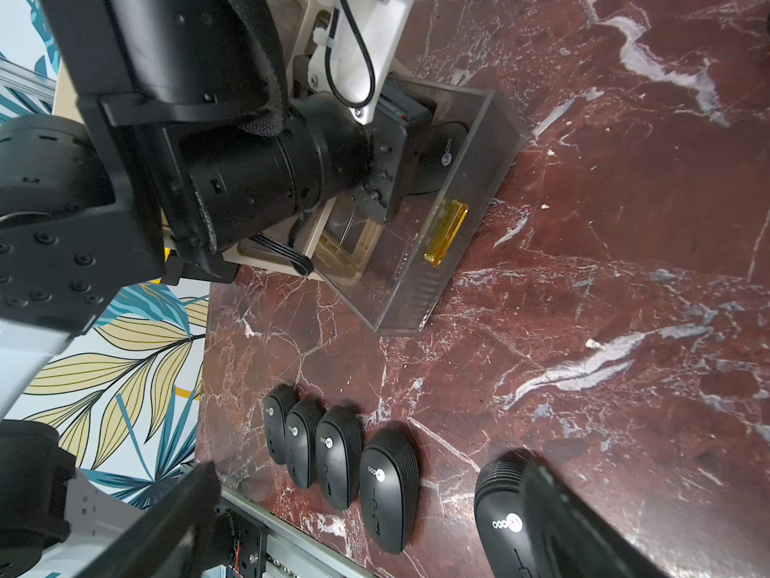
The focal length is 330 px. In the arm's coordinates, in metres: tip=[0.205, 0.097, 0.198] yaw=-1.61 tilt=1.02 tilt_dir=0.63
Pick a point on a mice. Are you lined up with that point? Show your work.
Mice: at (304, 415)
Going straight down, the gripper lands at: (569, 427)
Offset right in the image ~ -0.282 m
Offset up in the image ~ -0.007 m (as if seen from straight overhead; perspective puts the point's pixel above the landing spot)
Image right, in the arm's axes = (cos(yaw), sin(yaw)) = (cos(-1.61), sin(-1.61)) = (-0.039, -0.999)
Image up, in the arm's axes = (-sin(yaw), cos(yaw)) = (0.999, -0.039)
Move = offset right * image right + offset up * image up = -0.282 * (-0.039, -0.999) + (-0.007) * (0.999, -0.039) = (0.004, 0.282) m
Target = tip + move = (0.205, 0.097) + (0.004, 0.282) = (0.209, 0.379) m
Length of the move = sqrt(0.004**2 + 0.282**2) = 0.282 m
Lined up (within 0.02 m)? 0.282 >= 0.02, so no
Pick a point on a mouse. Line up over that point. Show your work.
Mouse: at (389, 487)
Going straight down, the gripper lands at: (569, 427)
Offset right in the image ~ -0.143 m
Offset up in the image ~ -0.056 m
Image right, in the arm's axes = (cos(yaw), sin(yaw)) = (cos(-1.61), sin(-1.61)) = (-0.039, -0.999)
Image up, in the arm's axes = (-sin(yaw), cos(yaw)) = (0.999, -0.039)
Move = offset right * image right + offset up * image up = -0.143 * (-0.039, -0.999) + (-0.056) * (0.999, -0.039) = (-0.050, 0.145) m
Target = tip + move = (0.205, 0.097) + (-0.050, 0.145) = (0.155, 0.242) m
Length of the move = sqrt((-0.050)**2 + 0.145**2) = 0.153 m
Lined up before moving (within 0.02 m)? 0.153 >= 0.02, so no
